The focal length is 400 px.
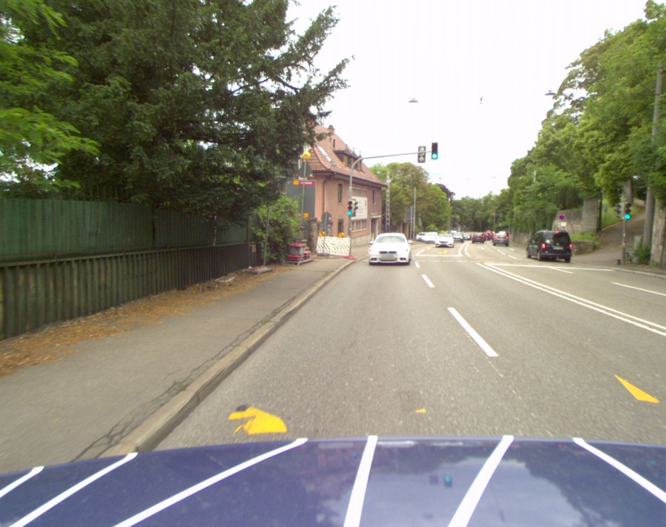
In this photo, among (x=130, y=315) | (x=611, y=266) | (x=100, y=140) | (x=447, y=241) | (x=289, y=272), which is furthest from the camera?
(x=447, y=241)

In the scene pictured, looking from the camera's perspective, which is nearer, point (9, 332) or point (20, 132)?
point (20, 132)

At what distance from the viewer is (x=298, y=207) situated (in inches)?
625

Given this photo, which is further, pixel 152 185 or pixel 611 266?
pixel 611 266

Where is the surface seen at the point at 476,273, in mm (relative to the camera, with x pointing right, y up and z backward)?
(5200, -340, -13836)

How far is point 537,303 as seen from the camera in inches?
322

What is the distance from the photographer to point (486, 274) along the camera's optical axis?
13.5 meters

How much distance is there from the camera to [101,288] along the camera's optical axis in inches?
268

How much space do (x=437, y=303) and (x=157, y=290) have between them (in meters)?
5.69

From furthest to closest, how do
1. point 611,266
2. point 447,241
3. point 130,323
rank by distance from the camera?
point 447,241 → point 611,266 → point 130,323

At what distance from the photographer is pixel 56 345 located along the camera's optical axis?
5.63m

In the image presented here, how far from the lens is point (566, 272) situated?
14319mm

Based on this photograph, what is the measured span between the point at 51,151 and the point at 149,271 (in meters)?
2.95

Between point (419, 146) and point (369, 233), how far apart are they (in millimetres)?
18389

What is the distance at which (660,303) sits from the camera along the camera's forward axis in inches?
318

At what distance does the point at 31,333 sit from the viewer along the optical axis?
560cm

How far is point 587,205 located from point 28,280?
113ft

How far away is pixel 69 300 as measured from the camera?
617 centimetres

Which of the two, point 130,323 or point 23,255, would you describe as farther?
point 130,323

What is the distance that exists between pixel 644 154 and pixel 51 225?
68.0 feet

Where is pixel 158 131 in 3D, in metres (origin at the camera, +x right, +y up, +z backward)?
(-2.96, 2.29, -7.14)

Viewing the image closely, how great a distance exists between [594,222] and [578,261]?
39.0 ft

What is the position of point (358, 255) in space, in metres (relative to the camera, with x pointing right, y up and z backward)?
(1.80, 0.55, -24.91)
